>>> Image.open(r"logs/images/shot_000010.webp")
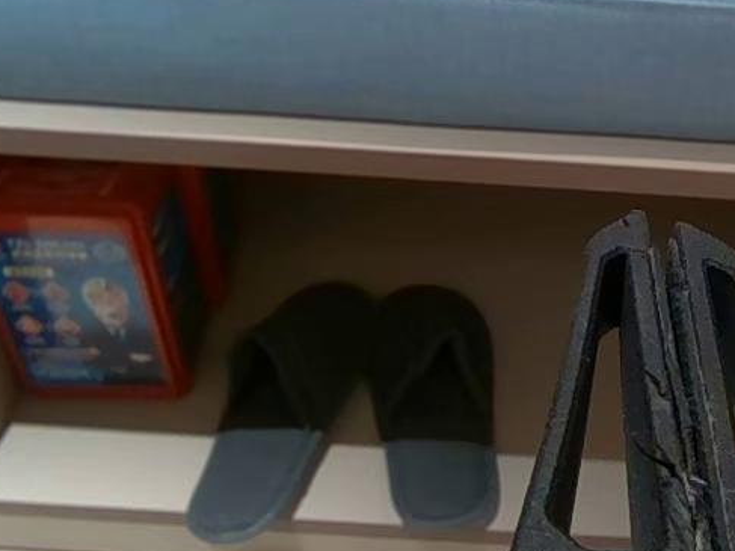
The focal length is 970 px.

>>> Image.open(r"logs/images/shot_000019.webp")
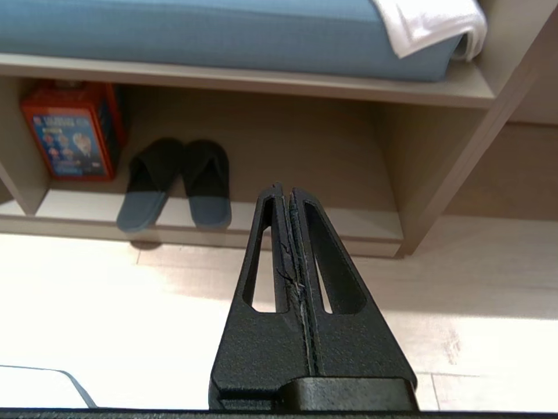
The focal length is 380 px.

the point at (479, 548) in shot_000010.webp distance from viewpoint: 76.3 cm
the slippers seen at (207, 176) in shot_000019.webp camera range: 82.4 cm
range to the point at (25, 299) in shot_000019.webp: 71.5 cm
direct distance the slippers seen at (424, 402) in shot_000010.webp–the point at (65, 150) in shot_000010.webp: 36.3 cm
